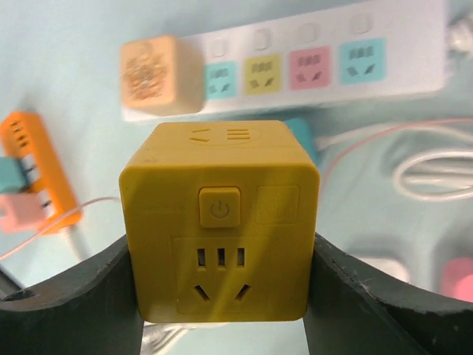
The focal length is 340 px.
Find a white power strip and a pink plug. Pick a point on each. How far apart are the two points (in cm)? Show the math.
White power strip: at (363, 51), depth ≈ 27.5 cm
Pink plug: at (19, 206), depth ≈ 38.2 cm
Offset in the image plane ≈ 36.7 cm
Depth offset = 38.2 − 27.5 = 10.7 cm
Distance = √(offset in the image plane² + depth offset²) = √(36.7² + 10.7²) = 38.2 cm
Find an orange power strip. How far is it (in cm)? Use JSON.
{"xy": [21, 131], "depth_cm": 41.9}
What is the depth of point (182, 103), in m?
0.291
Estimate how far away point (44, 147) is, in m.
0.429
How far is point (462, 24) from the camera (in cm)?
25.5
